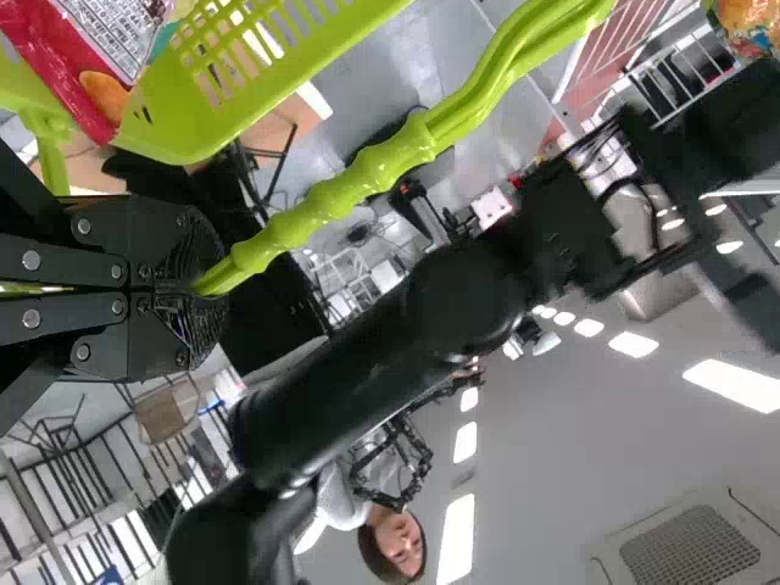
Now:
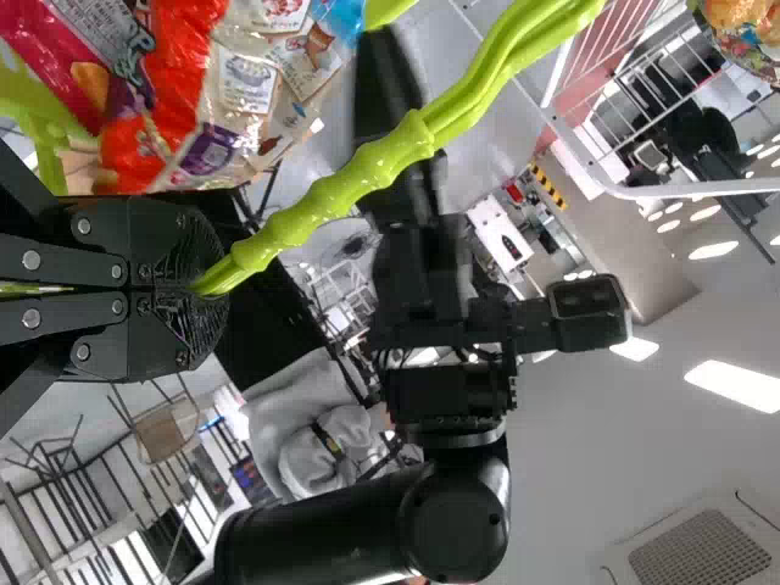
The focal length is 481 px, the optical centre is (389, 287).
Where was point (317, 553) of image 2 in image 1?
moved
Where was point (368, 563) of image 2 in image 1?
moved
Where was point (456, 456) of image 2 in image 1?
moved
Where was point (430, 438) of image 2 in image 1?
moved
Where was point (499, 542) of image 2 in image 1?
moved
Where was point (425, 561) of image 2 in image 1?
moved
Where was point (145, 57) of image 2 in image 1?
moved
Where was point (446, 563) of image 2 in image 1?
moved
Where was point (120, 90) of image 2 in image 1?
moved
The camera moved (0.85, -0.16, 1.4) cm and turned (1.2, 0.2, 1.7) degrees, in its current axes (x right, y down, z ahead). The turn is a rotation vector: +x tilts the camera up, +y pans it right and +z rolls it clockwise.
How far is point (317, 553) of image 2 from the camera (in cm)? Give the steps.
Match in image 1: it moved, so can't triangulate
Estimated depth ≈ 33.4 cm
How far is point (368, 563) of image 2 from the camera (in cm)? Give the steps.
Match in image 1: it moved, so can't triangulate
Estimated depth ≈ 32.9 cm
